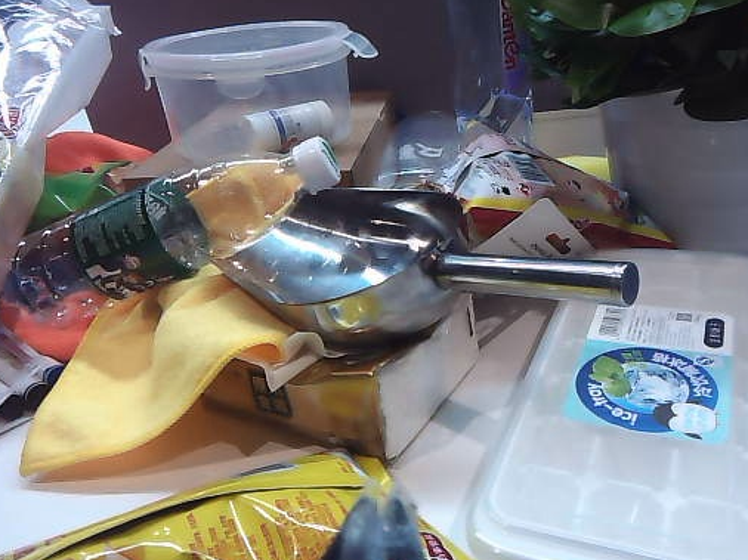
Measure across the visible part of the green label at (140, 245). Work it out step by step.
Actual span ≈ 5.8 cm
Edge pixels: (119, 196), (157, 283)
Apparent span = √((157 − 119)² + (283 − 196)²) = 95 px
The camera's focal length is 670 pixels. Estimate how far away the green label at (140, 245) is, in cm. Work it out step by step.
Distance = focal length × actual span ÷ apparent span = 670 × 5.8 ÷ 95 = 40.9 cm
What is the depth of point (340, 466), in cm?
28.9
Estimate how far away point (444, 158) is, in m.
0.671
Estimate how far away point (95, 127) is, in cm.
75.8
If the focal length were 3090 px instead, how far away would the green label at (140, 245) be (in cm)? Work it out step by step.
Distance = focal length × actual span ÷ apparent span = 3090 × 5.8 ÷ 95 = 188.7 cm
